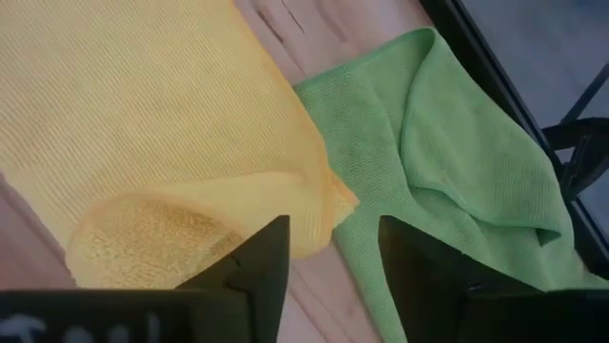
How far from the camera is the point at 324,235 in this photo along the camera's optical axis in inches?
6.69

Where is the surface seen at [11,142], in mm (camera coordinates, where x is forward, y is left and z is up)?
(150, 145, 15)

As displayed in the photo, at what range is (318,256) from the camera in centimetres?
20.1

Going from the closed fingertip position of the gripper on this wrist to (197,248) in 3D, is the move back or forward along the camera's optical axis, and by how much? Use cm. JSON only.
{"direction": "forward", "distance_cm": 4.0}

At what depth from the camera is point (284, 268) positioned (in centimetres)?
9.4

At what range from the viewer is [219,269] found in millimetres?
66

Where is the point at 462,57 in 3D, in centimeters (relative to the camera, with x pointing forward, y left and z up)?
(27.4, -13.9, 10.3)

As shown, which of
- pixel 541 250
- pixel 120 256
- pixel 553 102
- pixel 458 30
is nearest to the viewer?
pixel 120 256

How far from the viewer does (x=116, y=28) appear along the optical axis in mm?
177

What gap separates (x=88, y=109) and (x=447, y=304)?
0.189 m

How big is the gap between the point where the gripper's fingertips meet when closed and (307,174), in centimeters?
7.1

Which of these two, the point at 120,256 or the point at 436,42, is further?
the point at 436,42

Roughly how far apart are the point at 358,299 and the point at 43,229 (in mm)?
183

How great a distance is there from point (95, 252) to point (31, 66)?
10.5cm

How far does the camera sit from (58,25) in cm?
16.6

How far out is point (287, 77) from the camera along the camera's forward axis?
0.214 metres

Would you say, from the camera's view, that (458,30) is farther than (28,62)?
Yes

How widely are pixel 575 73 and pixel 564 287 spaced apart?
7.637 feet

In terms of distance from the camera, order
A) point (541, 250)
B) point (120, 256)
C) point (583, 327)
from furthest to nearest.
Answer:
point (541, 250) → point (120, 256) → point (583, 327)

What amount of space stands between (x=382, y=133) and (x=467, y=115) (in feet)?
0.330

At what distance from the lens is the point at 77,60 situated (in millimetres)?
167

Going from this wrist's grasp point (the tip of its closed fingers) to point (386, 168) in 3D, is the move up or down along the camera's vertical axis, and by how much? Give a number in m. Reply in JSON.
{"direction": "up", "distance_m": 0.022}

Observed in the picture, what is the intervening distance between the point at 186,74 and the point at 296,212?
0.355 feet

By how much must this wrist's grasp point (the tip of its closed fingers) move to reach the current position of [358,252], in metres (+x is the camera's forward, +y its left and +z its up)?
(0.097, -0.024, -0.034)

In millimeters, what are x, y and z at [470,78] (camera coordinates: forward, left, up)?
(270, -144, 84)

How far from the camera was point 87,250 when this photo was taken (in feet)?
0.446
